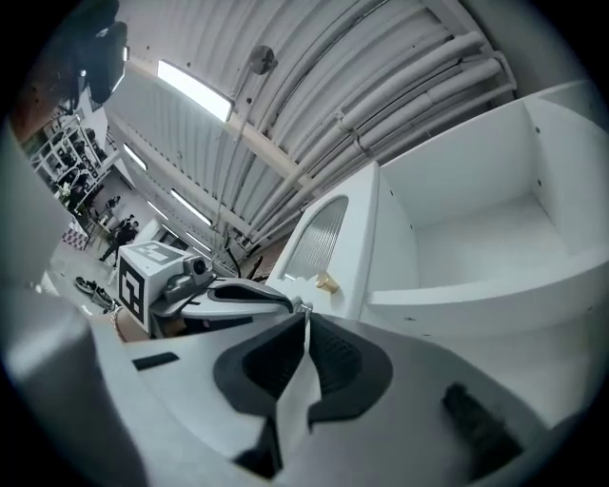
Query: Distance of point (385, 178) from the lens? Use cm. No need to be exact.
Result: I'd say 32 centimetres.
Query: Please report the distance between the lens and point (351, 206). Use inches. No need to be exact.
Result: Approximately 11 inches.
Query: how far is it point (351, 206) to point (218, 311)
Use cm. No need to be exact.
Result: The distance is about 27 centimetres.
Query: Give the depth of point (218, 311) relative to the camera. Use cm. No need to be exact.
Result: The camera is 11 centimetres from point (218, 311).
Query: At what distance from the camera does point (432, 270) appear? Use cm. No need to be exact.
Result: Around 29 centimetres.
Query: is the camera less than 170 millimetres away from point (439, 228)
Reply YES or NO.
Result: NO.
